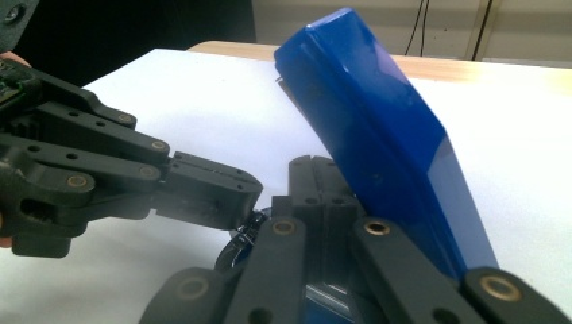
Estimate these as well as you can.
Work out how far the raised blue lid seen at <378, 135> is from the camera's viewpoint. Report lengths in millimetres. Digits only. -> 68
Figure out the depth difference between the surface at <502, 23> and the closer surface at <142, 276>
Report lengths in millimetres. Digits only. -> 947
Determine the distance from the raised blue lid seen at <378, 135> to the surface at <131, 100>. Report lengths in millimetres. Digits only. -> 328
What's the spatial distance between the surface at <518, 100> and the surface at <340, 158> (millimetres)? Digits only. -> 237
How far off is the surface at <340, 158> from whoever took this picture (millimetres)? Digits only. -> 75
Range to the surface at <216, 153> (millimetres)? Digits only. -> 232
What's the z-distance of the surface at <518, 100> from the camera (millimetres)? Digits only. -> 231
